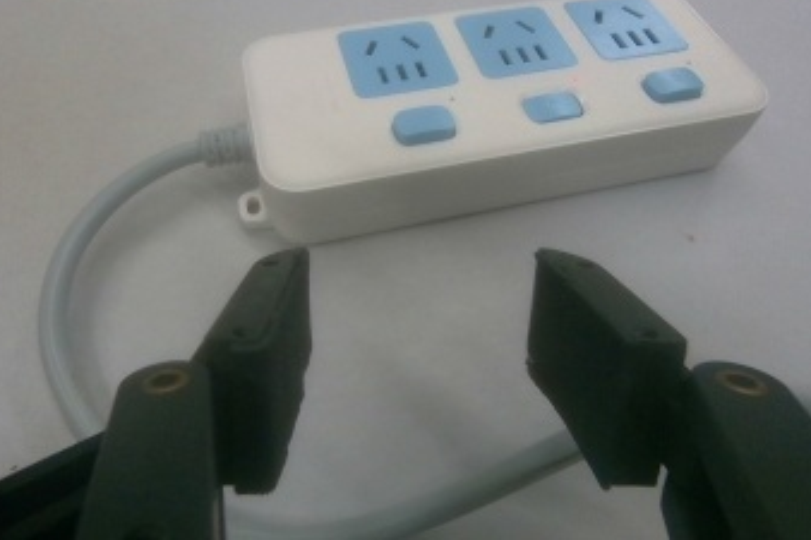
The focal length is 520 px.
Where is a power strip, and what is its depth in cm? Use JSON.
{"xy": [505, 97], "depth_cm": 16.4}
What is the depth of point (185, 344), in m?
0.151
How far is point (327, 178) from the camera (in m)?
0.146
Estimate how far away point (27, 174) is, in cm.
18.2
